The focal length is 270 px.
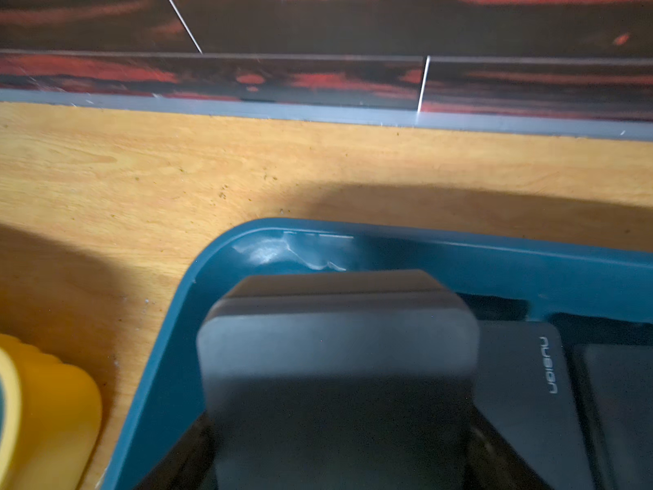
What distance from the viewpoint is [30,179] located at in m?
0.313

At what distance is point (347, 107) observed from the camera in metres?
0.290

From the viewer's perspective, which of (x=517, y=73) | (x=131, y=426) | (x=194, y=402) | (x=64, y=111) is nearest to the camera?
(x=131, y=426)

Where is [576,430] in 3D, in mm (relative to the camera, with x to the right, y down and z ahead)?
(128, 88, 139)

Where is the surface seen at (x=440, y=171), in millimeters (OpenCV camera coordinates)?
(102, -61, 245)

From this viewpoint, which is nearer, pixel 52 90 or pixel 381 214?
pixel 381 214

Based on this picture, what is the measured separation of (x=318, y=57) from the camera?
0.841ft

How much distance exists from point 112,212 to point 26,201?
0.113 metres

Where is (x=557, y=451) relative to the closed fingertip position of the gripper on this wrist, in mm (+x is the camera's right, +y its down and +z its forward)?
(110, 47, 42)

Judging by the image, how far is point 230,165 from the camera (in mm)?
280

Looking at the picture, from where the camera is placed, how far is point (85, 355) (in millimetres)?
223

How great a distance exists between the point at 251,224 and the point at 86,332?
190 mm

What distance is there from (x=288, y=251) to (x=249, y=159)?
155 millimetres

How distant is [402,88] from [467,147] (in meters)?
0.081

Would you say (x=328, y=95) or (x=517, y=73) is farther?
(x=328, y=95)

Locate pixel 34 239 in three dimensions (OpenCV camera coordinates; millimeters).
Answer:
(-293, -6, 278)

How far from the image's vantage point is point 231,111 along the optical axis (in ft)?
1.016

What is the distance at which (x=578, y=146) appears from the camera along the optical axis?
0.236 metres

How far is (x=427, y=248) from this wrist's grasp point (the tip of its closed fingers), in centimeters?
8.4

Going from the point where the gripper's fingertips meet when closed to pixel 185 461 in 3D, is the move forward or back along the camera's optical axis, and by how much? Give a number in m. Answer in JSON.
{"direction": "back", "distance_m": 0.028}

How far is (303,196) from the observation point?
255 mm

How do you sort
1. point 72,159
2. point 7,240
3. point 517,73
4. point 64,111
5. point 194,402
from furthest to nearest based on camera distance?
point 64,111, point 72,159, point 7,240, point 517,73, point 194,402

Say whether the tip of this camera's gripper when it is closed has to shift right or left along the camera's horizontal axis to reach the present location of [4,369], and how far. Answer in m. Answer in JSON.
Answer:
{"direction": "left", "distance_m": 0.178}

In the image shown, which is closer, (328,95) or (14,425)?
(14,425)

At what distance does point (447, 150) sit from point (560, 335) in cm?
16.3

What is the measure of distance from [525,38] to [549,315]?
0.632 feet

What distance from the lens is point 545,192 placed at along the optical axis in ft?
0.735
